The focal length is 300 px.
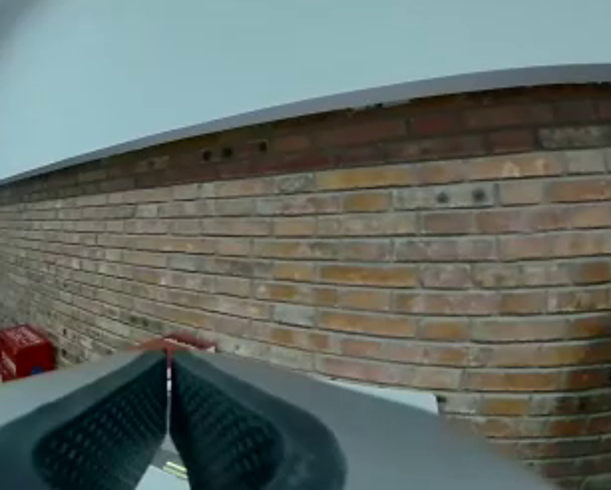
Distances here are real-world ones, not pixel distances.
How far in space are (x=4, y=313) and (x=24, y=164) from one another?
1.147m

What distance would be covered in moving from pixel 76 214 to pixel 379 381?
4.184 ft

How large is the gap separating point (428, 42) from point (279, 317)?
2.378 ft

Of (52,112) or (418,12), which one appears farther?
(52,112)

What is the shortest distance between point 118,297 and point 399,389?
3.127ft

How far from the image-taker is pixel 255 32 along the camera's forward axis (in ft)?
2.102

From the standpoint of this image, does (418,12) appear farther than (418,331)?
No

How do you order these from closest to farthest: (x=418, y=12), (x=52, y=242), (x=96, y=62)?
(x=418, y=12), (x=96, y=62), (x=52, y=242)

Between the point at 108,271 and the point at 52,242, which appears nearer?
the point at 108,271

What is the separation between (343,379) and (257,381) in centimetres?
76.4

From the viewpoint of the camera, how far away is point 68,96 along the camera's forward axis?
83.7 centimetres

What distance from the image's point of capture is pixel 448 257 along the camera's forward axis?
720 mm

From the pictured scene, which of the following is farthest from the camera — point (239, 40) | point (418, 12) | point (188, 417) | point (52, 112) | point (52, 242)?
point (52, 242)

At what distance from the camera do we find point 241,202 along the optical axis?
2.753 feet

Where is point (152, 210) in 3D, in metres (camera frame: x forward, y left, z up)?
(0.926, 0.510, 0.109)

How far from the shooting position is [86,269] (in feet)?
3.407

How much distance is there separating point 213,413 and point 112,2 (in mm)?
1353

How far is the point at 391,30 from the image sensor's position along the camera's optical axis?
573 millimetres

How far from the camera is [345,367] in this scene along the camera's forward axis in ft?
2.592

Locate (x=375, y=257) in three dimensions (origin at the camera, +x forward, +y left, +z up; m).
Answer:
(0.762, -0.164, -0.031)

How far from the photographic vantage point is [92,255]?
102.6 centimetres

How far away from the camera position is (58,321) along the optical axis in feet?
3.662

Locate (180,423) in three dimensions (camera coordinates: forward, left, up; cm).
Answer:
(10.0, 4.0, -6.8)
